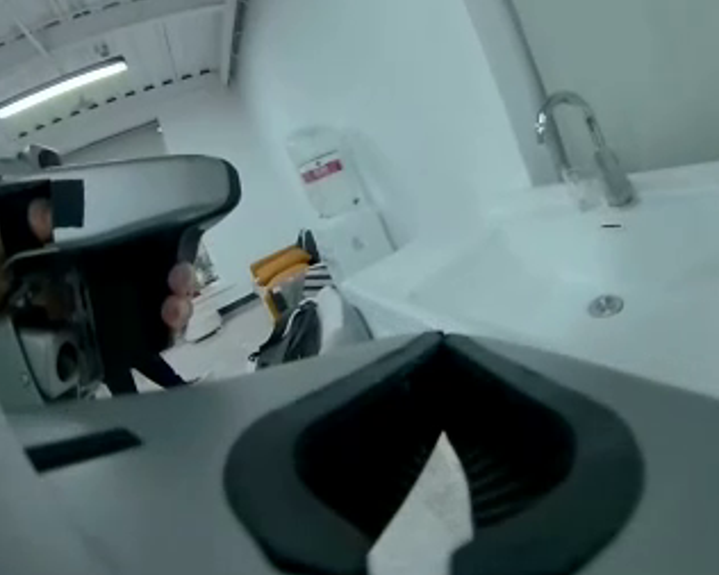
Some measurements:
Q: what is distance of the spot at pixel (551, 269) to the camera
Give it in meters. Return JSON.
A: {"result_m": 0.660}
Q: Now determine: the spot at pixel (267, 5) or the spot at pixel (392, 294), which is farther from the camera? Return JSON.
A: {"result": "spot at pixel (267, 5)"}
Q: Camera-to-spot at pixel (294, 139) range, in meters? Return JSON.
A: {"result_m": 1.571}
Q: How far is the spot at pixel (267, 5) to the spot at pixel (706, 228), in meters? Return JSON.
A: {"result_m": 2.518}
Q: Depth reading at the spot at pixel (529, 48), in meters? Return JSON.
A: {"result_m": 0.665}
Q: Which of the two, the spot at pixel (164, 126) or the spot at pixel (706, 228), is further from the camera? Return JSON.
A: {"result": "spot at pixel (164, 126)"}
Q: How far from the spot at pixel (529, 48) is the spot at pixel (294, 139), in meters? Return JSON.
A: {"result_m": 1.184}
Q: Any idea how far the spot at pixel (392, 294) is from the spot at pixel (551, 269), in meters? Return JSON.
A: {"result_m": 0.339}
